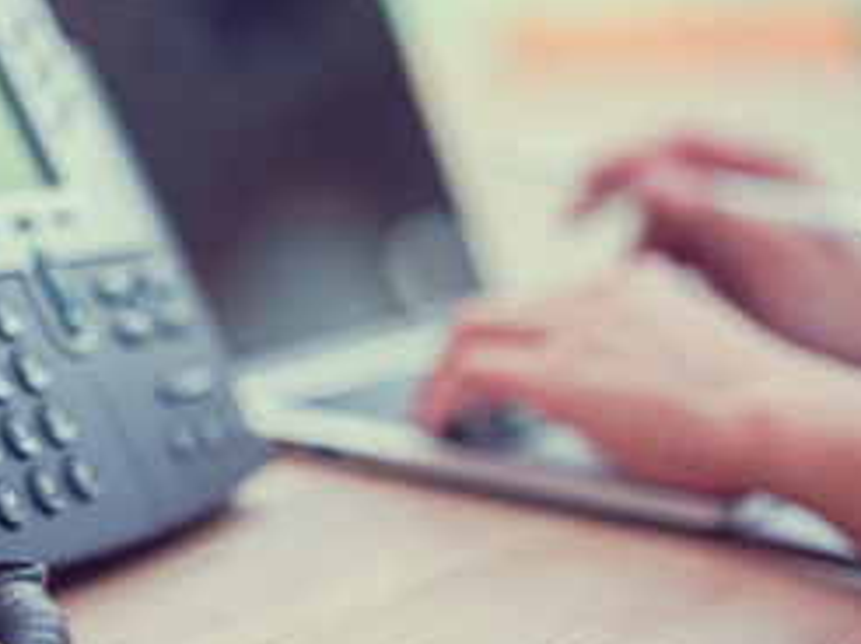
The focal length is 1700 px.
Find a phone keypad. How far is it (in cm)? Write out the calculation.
Location: (92, 407)
Endpoints: (64, 561), (113, 260)
Size in pixels = √((113 - 64)² + (561 - 260)²) = 305 px
True size ≈ 7.5 cm
Distance from the camera = focal length × true size / size in pixels = 1700 × 7.5 / 305 = 41.8 cm
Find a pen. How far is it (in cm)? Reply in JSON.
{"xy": [768, 201], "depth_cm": 65.3}
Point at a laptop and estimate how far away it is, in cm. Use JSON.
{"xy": [299, 176], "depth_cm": 62.1}
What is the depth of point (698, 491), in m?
0.456
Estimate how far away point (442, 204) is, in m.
0.673
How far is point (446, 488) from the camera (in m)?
0.484
